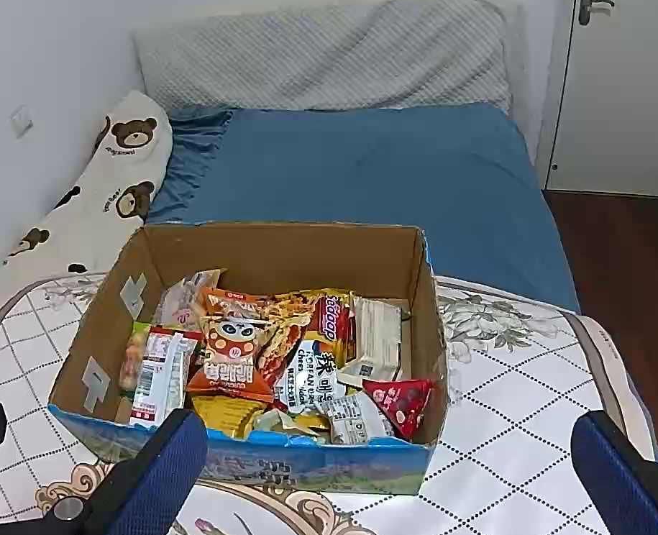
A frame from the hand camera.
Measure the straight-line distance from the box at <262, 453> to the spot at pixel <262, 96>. 156 centimetres
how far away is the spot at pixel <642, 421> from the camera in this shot 38 centimetres
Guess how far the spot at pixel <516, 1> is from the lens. 129 centimetres
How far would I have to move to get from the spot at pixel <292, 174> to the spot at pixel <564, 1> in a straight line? 120 centimetres
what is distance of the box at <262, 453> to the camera 31 centimetres
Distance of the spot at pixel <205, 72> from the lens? 159 centimetres
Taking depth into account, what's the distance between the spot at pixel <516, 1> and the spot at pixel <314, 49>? 76 centimetres
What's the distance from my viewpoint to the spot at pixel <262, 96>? 163 centimetres
